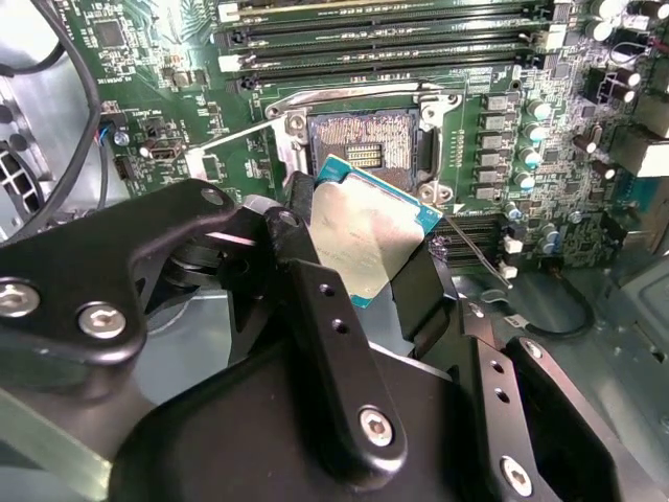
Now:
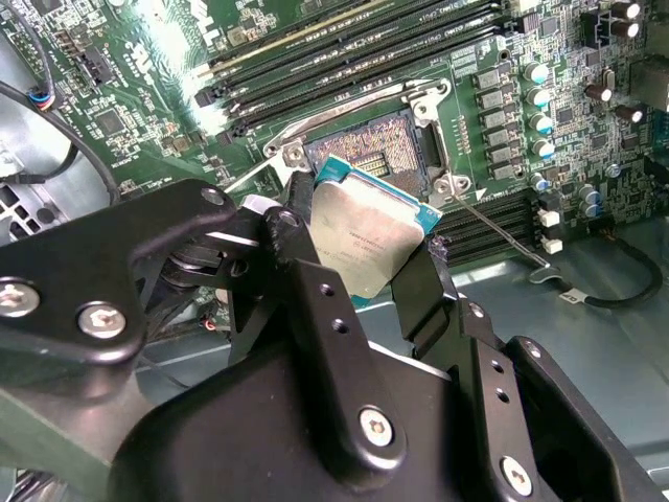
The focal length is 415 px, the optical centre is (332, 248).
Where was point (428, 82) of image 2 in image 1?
[442, 89]
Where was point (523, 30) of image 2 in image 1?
[542, 67]
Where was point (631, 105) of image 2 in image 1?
[607, 162]
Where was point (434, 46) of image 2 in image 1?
[457, 57]
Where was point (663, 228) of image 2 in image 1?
[600, 279]
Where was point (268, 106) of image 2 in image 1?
[283, 66]
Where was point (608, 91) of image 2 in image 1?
[593, 144]
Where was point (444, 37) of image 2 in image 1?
[469, 51]
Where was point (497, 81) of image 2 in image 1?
[503, 106]
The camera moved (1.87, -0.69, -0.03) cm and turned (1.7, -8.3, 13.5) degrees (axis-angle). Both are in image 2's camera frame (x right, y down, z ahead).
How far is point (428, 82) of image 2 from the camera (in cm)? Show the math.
Match in image 1: (442, 89)
Lens distortion: small
Without the rotation = (442, 89) rotated by (-1.7, 8.3, -13.5) degrees = (466, 67)
Parallax in x = 466 - 428 = 38 px
Pixels from centre = 466 - 332 = 134 px
Depth = (focal length * move right - pixels from centre * move ahead) / parallax = (415 * 1.87 - 134 * (-0.03)) / 38 = (776.05 - (-4.02)) / 38 = 780.07 / 38 = 20.5 cm
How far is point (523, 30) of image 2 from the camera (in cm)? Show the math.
Match in image 1: (542, 67)
Lens distortion: small
Without the rotation = (542, 67) rotated by (-1.7, 8.3, -13.5) degrees = (568, 14)
Parallax in x = 568 - 523 = 45 px
Pixels from centre = 568 - 332 = 236 px
Depth = (focal length * move right - pixels from centre * move ahead) / parallax = (415 * 1.87 - 236 * (-0.03)) / 45 = (776.05 - (-7.08)) / 45 = 783.13 / 45 = 17.4 cm
